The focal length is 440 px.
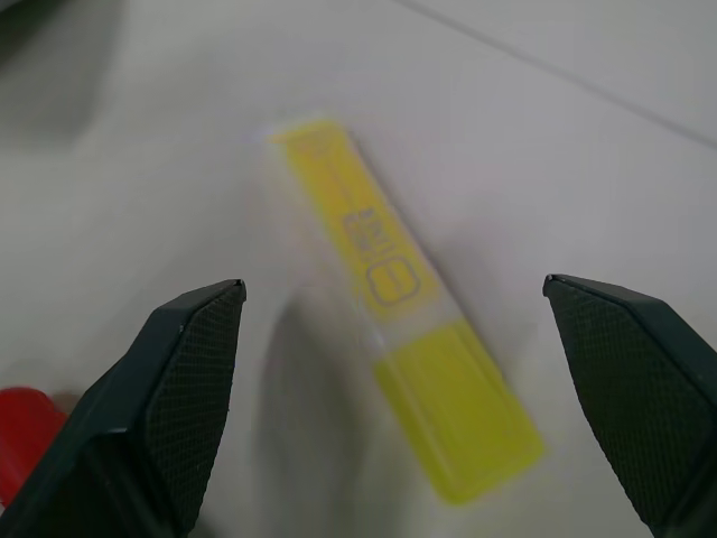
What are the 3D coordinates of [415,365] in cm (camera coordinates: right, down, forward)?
(1.5, 2.3, 10.6)

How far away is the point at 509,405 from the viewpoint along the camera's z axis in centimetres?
10.3

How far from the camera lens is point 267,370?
10.8 cm

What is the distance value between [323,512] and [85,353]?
0.068 m

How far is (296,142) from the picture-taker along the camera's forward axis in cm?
13.6

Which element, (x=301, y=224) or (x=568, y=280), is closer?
(x=568, y=280)

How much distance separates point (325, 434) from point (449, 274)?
0.180 feet

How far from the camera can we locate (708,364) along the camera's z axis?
0.061m

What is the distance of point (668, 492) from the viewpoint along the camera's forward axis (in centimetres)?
6.3

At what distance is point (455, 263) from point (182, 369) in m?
0.084

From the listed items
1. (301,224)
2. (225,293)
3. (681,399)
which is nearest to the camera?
(681,399)

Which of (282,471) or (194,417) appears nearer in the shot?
(194,417)

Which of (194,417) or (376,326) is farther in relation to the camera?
(376,326)

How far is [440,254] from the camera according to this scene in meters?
0.128

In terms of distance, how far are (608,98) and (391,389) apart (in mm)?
152

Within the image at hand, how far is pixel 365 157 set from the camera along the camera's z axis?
0.146 m

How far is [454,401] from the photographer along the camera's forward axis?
0.103 m

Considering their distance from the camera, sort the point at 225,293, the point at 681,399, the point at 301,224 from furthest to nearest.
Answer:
the point at 301,224 > the point at 225,293 > the point at 681,399

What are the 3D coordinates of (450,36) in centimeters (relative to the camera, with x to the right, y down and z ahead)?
(4.3, -10.1, 19.1)

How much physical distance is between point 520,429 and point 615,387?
32mm

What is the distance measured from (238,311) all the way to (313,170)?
0.054 m

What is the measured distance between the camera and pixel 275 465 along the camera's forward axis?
0.098m

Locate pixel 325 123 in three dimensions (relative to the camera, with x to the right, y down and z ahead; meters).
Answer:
(-0.009, -0.048, 0.145)
